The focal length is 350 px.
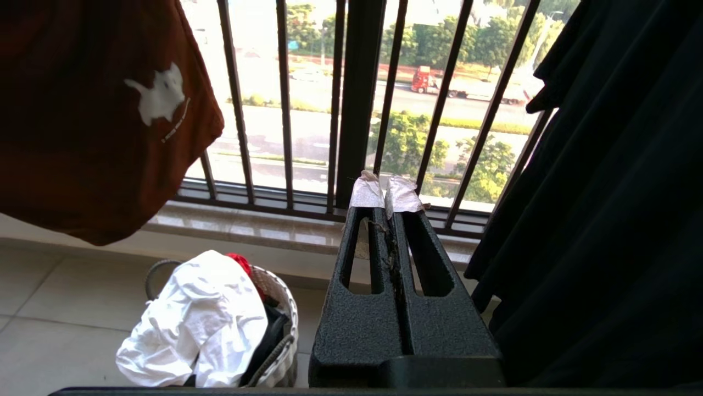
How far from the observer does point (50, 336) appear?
117.1cm

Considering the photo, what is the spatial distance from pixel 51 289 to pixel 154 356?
1048 mm

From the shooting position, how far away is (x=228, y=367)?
58.8 centimetres

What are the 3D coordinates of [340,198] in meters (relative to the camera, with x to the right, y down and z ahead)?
(-0.047, 0.002, 1.150)

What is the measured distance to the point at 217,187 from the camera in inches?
47.95

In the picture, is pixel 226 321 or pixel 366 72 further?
pixel 366 72

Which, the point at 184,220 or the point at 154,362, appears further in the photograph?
the point at 184,220

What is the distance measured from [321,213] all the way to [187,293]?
0.580 metres

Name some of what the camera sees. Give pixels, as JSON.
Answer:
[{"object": "laundry basket", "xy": [277, 324]}]

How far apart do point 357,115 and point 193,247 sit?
0.764 meters

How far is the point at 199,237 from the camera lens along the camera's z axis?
1.202m

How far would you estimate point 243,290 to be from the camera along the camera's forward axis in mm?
654

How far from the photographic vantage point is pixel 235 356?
1.959 ft

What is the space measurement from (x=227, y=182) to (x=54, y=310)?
2.524 ft

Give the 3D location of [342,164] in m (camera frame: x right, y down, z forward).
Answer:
(-0.035, -0.101, 1.052)

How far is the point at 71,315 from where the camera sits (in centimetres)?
123.0

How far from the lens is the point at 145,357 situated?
0.602 meters
